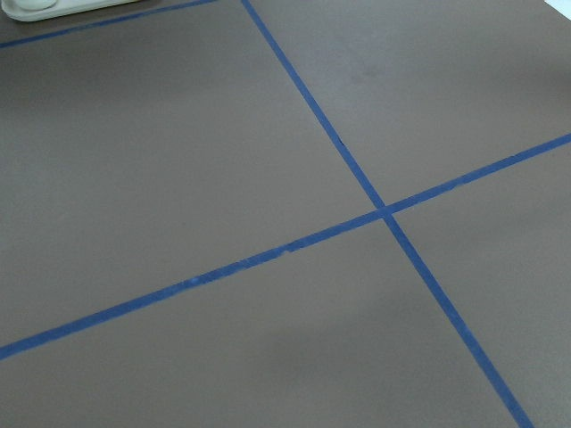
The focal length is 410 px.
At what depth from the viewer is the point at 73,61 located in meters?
0.500

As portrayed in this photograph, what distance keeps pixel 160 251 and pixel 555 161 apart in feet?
1.327

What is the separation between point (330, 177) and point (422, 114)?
14.0 centimetres

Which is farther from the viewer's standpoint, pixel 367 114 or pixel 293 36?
pixel 293 36

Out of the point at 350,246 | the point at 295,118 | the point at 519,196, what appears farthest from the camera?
the point at 295,118

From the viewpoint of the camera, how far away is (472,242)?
375 mm

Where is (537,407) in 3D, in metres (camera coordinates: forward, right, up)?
(0.301, 0.184, -0.144)

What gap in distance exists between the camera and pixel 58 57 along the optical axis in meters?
0.503

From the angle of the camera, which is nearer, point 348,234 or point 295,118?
point 348,234

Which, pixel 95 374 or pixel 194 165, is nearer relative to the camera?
pixel 95 374

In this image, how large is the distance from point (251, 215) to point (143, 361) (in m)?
0.153

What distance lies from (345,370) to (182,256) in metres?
0.166

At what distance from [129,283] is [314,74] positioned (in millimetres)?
315

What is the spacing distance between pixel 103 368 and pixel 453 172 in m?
0.362

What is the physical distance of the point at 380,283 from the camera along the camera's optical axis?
35.2cm

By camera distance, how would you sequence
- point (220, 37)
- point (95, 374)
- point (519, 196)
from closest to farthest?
point (95, 374), point (519, 196), point (220, 37)

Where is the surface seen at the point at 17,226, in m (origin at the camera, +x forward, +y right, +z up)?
(0.375, -0.245, -0.012)

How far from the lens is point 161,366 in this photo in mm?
313

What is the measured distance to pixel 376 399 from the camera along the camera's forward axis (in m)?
0.303

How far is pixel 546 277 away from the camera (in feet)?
1.171

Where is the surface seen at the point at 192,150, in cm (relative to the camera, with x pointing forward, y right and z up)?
(42.7, -9.8, 6.5)

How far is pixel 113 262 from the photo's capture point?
358 mm

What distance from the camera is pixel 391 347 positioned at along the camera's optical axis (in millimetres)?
323
